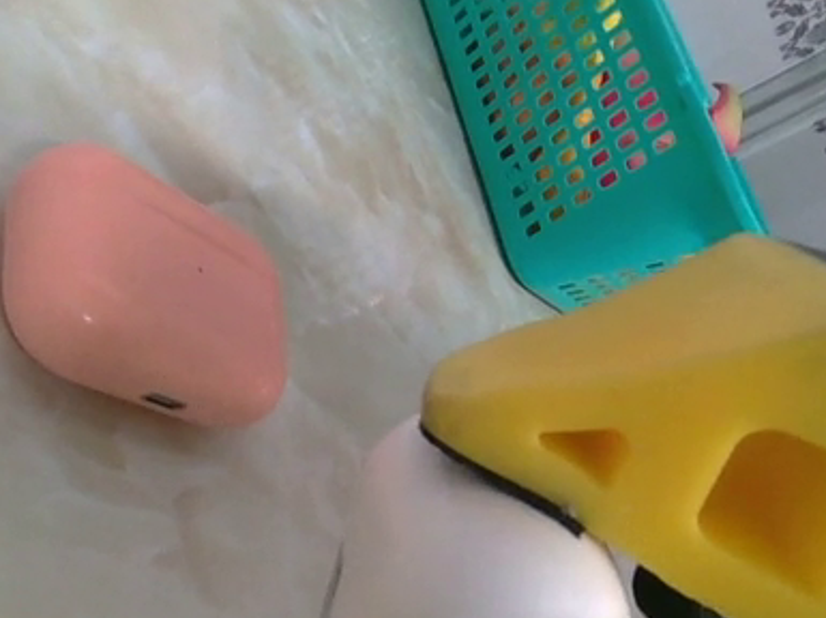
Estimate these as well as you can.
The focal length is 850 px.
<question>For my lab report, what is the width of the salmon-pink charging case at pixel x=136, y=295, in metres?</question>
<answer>0.058 m</answer>
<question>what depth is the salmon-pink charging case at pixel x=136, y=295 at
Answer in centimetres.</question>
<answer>14.0 cm</answer>
